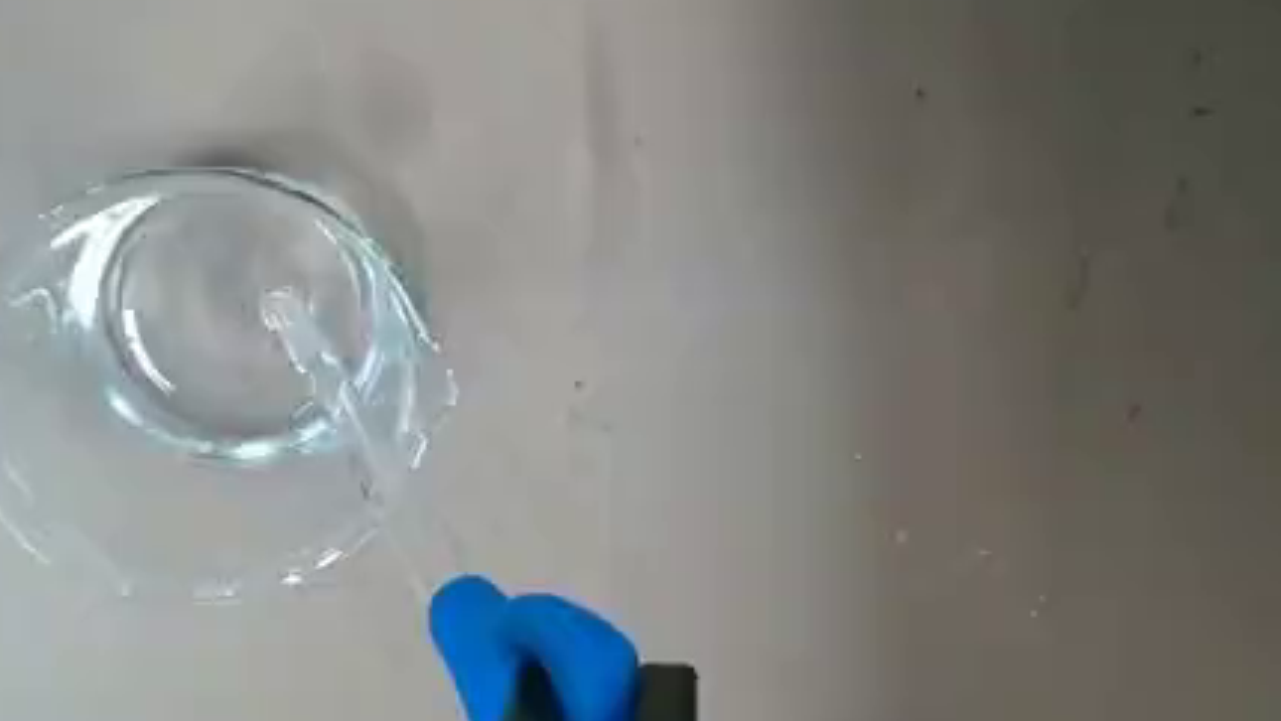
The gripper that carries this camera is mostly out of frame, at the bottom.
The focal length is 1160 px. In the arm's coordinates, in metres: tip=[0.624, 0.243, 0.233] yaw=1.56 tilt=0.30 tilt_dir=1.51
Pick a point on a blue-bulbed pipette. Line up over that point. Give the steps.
Blue-bulbed pipette: at (525, 645)
Where the gripper would land: (443, 398)
Error right in the picture ≈ -0.011 m (measured in the arm's xy plane; from this camera angle, the point appears right of the landing spot)
Error up in the picture ≈ 0.012 m (measured in the arm's xy plane; from this camera angle, the point appears below the landing spot)
Picture right, in the arm's axes = (cos(yaw), sin(yaw)) = (cos(1.56), sin(1.56)) = (0.011, 1.000)
Picture up, in the arm's axes = (-sin(yaw), cos(yaw)) = (-1.000, 0.011)
Move = error right * picture right + error up * picture up = -0.011 * (0.011, 1.000) + 0.012 * (-1.000, 0.011) = (-0.012, -0.011) m
Target = tip + move = (0.624, 0.243) + (-0.012, -0.011) = (0.612, 0.232) m
Distance to move = sqrt((-0.012)^2 + (-0.011)^2) = 0.016 m
Lined up already (within 0.02 m)? 0.016 < 0.02, so yes
